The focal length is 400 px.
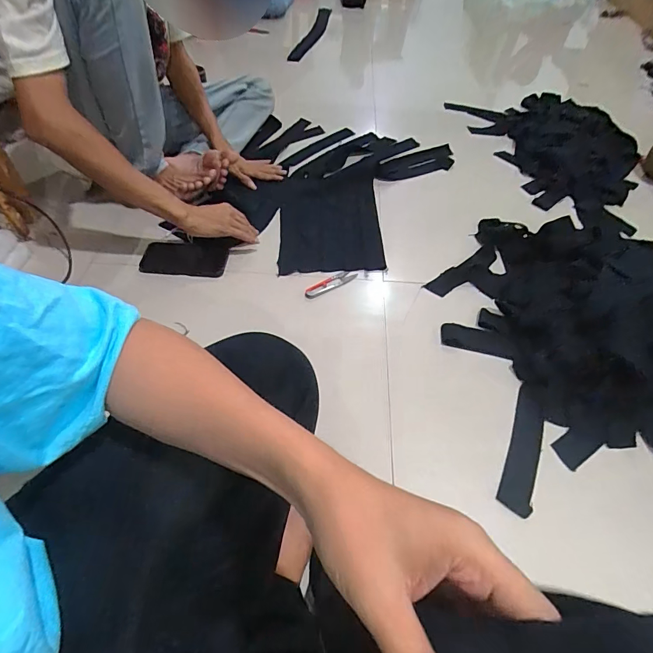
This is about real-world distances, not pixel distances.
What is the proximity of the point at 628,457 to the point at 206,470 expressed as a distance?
24.04 inches

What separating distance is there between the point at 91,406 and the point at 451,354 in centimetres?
56.8

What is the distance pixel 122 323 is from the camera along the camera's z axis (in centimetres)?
34.1

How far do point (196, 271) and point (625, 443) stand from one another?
0.800 meters

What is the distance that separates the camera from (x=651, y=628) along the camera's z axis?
159mm

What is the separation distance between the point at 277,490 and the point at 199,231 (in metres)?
0.634

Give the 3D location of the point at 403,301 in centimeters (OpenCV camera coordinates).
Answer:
(15.1, -4.8, 78.3)

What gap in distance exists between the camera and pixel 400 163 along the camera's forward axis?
3.555 ft

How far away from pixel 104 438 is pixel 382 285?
0.570 m

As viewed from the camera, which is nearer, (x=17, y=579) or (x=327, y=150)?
(x=17, y=579)

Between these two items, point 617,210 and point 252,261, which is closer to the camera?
point 252,261

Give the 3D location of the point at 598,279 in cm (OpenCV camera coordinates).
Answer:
(50.7, -8.8, 74.8)

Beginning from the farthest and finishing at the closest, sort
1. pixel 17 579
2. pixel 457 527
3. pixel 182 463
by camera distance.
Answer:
pixel 182 463
pixel 17 579
pixel 457 527

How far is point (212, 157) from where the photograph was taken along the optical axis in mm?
887

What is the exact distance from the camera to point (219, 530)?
15.37 inches

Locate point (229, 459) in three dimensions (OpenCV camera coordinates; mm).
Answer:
(-70, 96, 291)

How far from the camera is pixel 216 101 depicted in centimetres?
117.7

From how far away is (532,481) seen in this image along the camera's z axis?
57.6cm

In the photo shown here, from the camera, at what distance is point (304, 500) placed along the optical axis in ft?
0.787

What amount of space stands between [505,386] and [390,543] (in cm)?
52.0

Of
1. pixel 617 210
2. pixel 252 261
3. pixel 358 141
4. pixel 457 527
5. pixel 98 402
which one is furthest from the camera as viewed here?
pixel 358 141

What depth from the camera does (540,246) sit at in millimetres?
840

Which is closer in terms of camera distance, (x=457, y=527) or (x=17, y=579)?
(x=457, y=527)
